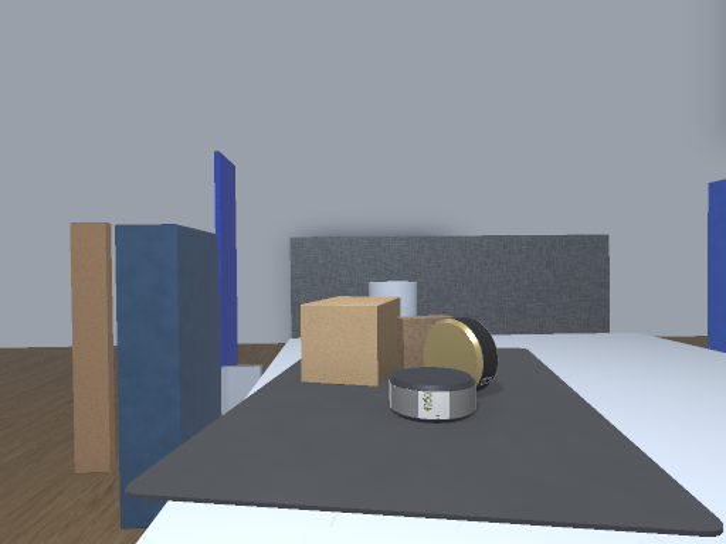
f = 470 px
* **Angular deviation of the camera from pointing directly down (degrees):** 89
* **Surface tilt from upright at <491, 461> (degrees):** 90
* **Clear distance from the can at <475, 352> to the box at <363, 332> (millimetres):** 53
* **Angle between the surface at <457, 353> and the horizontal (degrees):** 90
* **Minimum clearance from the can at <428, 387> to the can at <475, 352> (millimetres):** 9
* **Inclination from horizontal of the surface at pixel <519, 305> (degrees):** 90
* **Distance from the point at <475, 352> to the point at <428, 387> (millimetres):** 86
